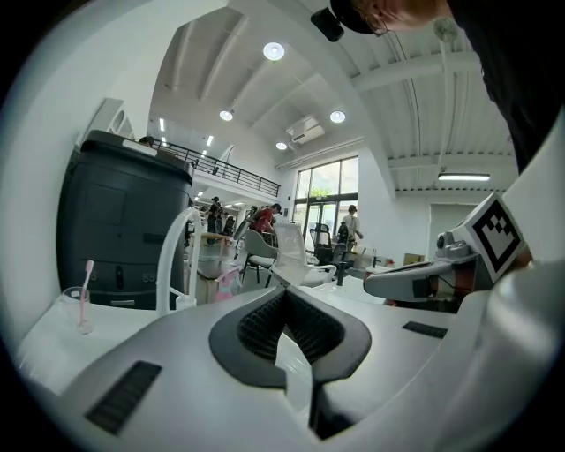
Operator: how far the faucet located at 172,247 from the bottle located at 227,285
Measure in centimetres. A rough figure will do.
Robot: 27
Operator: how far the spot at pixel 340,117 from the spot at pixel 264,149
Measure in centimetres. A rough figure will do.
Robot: 410
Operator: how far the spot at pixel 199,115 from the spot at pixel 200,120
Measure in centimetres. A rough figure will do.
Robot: 23
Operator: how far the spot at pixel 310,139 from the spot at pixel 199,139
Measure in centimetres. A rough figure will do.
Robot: 497
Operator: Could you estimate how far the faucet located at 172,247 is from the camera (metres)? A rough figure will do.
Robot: 0.14
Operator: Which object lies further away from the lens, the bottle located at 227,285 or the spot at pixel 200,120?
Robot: spot at pixel 200,120
